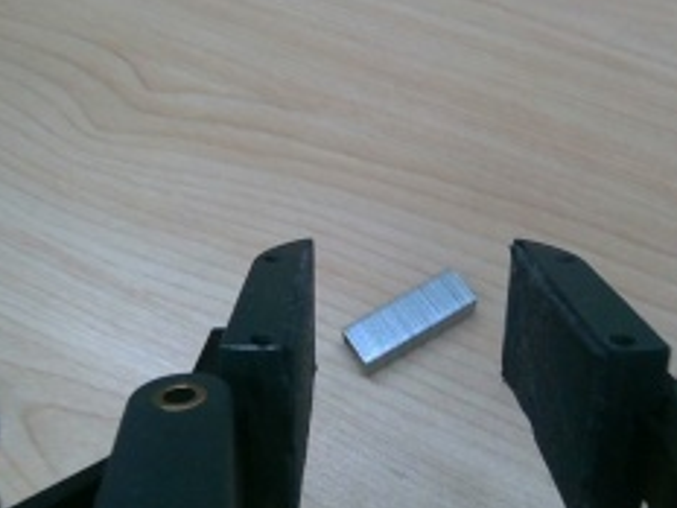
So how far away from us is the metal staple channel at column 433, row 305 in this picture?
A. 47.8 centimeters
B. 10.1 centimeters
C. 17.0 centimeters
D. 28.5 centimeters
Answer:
C. 17.0 centimeters
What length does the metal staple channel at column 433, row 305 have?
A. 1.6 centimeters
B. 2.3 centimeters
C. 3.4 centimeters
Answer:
C. 3.4 centimeters
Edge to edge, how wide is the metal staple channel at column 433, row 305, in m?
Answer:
0.013 meters
